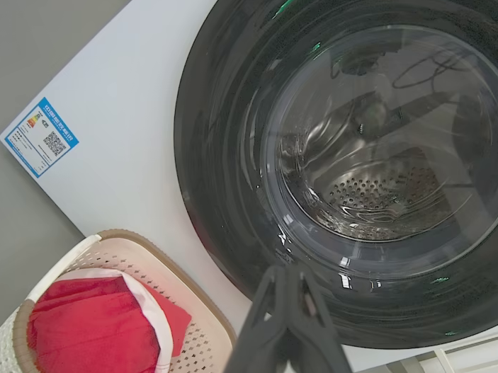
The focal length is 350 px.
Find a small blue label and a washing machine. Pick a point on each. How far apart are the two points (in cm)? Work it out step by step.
Small blue label: at (41, 139), depth ~ 39.8 cm
Washing machine: at (448, 132), depth ~ 37.0 cm
Gap in the image plane ~ 46.2 cm
Depth gap = 39.8 - 37.0 = 2.8 cm
Distance = sqrt(gap in the image plane**2 + depth gap**2) = sqrt(46.2**2 + 2.8**2) = 46.3 cm
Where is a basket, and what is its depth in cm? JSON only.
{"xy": [114, 249], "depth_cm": 39.3}
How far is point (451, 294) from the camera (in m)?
0.399
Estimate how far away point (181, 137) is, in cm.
36.3
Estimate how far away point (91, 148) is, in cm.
39.7
